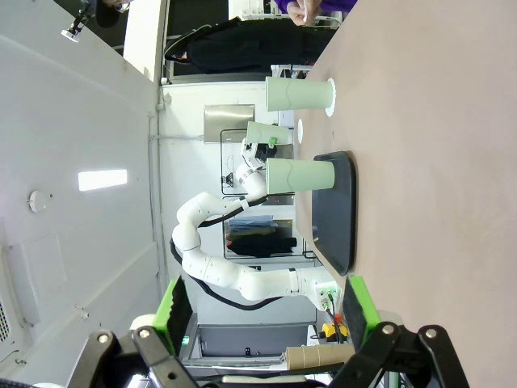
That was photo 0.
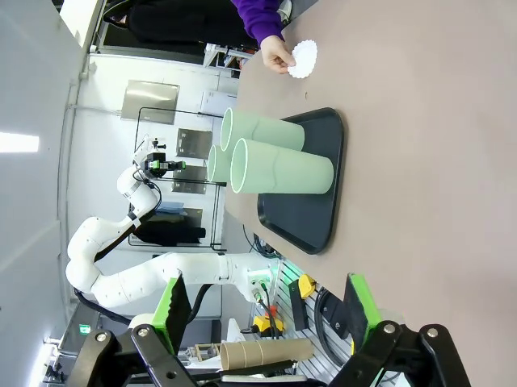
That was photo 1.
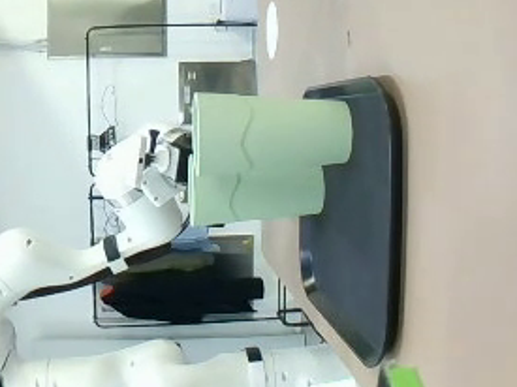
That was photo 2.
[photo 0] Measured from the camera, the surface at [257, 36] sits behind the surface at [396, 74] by one hundred seventy-two centimetres.
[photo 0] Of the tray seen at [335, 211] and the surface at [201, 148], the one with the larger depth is the surface at [201, 148].
